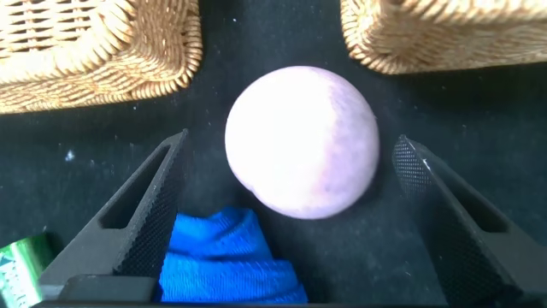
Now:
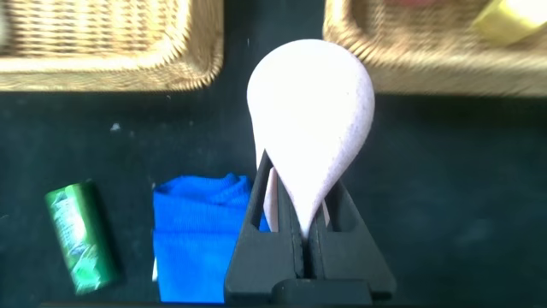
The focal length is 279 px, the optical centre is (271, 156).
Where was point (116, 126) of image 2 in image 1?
[71, 154]
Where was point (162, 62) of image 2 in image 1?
[94, 58]
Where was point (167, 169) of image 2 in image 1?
hidden
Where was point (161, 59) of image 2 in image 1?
[92, 53]
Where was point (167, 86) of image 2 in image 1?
[130, 95]
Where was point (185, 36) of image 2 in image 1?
[129, 13]
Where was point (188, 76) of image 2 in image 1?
[155, 78]
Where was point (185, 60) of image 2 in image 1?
[141, 53]
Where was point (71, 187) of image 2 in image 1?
[16, 244]
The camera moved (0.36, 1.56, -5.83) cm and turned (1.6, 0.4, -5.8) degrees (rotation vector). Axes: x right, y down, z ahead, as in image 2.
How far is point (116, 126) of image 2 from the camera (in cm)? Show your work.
Same point in image 1: (71, 154)
Lens distortion: small
Without the rotation = (71, 154) rotated by (-1.6, -0.4, 5.8) degrees = (69, 141)
Shift in x = 69 − 116 = -47 px
Pixels from centre = 69 − 271 = -202 px
Depth = (focal length × move right − pixels from centre × move ahead) / shift = (279 × 0.36 − (-202) × (-5.83)) / (-47) = (100.44 − 1177.66) / (-47) = -1077.22 / (-47) = 22.9 cm
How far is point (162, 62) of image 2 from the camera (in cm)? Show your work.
Same point in image 1: (94, 58)
Lens distortion: small
Without the rotation = (94, 58) rotated by (-1.6, -0.4, 5.8) degrees = (103, 49)
Shift in x = 103 − 162 = -59 px
Pixels from centre = 103 − 271 = -168 px
Depth = (focal length × move right − pixels from centre × move ahead) / shift = (279 × 0.36 − (-168) × (-5.83)) / (-59) = (100.44 − 979.44) / (-59) = -879 / (-59) = 14.9 cm
